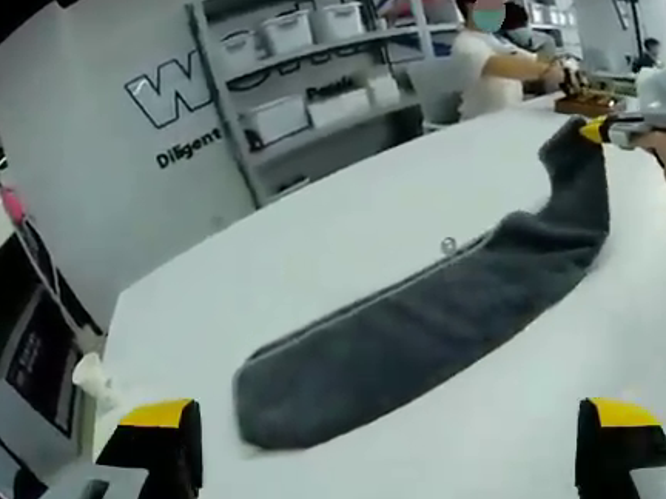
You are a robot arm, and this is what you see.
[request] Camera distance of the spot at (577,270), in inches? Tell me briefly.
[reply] Looks like 13.8 in.
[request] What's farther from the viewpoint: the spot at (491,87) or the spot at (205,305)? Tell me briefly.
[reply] The spot at (491,87), by depth.
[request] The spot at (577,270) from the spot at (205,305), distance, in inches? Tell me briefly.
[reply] approx 25.1 in
